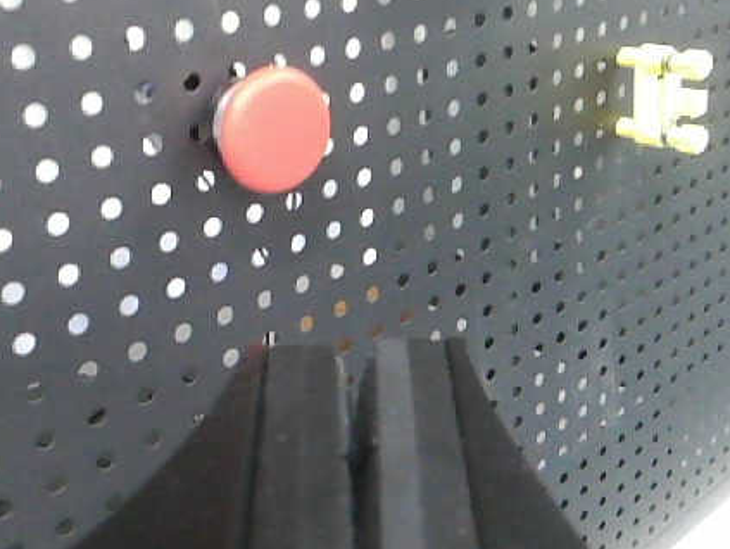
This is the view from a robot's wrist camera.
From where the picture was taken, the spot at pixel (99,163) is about 9.5 inches away.
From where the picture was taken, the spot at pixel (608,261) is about 16.4 inches away.
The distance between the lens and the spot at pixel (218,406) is 3.8 inches.
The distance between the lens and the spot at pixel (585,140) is 15.0 inches.
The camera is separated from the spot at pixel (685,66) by 13.7 inches.
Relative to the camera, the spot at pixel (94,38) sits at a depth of 9.1 inches.
